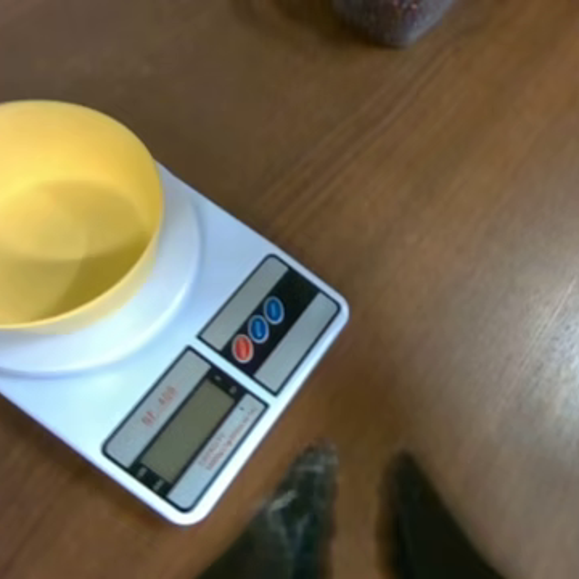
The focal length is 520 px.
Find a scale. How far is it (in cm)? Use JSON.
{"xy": [163, 388], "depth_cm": 27.5}
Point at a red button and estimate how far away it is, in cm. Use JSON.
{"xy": [242, 343], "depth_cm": 29.4}
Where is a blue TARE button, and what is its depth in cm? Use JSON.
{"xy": [274, 306], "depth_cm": 30.6}
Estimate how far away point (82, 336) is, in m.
0.263
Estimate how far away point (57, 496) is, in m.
0.266
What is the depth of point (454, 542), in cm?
6.3
